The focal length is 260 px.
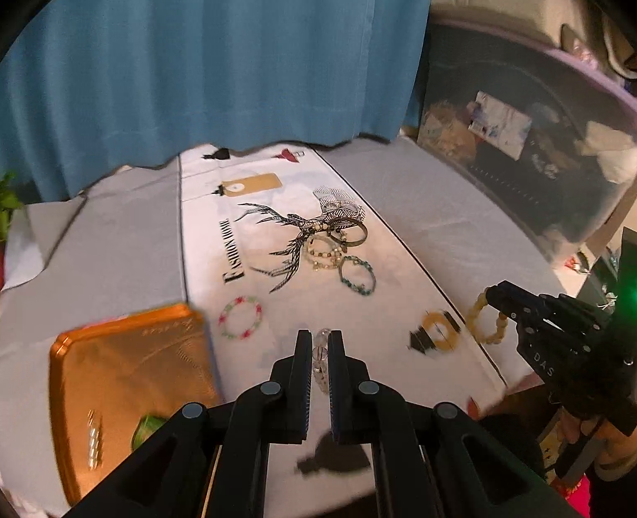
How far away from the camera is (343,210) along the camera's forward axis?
431 mm

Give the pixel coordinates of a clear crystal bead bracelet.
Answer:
(322,357)

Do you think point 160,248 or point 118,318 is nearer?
point 118,318

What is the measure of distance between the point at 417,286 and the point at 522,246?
0.32 m

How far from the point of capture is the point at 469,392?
232 millimetres

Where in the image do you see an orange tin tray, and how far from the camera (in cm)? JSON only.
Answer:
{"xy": [126, 389], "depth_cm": 19.7}

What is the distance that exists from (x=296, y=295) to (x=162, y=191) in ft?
1.22

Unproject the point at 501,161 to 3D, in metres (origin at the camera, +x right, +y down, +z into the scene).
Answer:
(0.423, -0.233, 0.453)

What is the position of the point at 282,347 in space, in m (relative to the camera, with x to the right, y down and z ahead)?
(-0.038, 0.094, 0.260)

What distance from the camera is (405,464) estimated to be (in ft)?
0.13

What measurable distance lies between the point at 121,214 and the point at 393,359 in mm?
524

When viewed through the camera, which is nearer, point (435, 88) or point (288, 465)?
point (288, 465)

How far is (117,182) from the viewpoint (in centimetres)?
45.1

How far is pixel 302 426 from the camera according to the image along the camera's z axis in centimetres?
5.7

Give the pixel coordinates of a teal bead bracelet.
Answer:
[356, 274]

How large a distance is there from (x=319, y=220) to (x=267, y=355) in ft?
0.75

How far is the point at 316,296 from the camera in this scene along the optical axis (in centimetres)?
30.9

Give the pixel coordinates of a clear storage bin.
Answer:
(529,156)

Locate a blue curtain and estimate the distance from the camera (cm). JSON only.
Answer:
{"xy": [197, 73], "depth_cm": 40.2}

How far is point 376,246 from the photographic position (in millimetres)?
379

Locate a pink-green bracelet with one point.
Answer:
(241, 318)

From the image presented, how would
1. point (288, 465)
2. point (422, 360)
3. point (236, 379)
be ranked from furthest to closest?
point (422, 360), point (236, 379), point (288, 465)

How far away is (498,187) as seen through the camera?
0.49 meters
